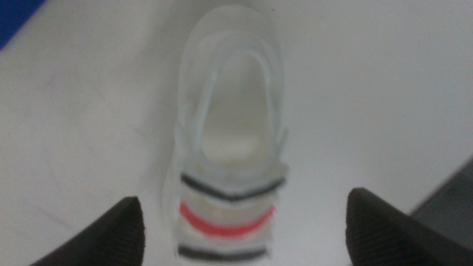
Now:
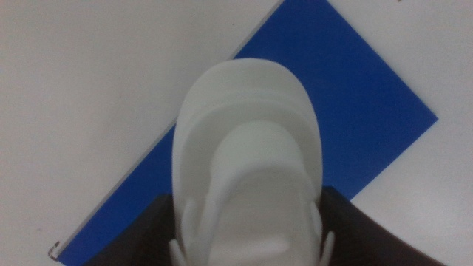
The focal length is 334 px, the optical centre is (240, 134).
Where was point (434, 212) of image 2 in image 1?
out of view
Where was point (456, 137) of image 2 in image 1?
out of view
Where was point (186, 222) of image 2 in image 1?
moved
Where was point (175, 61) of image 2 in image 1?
out of view
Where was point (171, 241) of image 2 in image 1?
on the gripper
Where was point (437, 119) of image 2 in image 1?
out of view
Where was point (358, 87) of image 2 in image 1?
out of view
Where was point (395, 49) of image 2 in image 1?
out of view
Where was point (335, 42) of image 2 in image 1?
out of view
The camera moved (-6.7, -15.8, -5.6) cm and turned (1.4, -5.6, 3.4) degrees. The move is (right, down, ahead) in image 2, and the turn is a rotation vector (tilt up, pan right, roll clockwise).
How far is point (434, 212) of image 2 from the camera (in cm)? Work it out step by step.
Match in image 1: out of view, so can't triangulate
Depth by eye: about 18.6 cm
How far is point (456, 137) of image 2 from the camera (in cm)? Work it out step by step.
Match in image 1: out of view, so can't triangulate
Depth by eye: about 17.6 cm
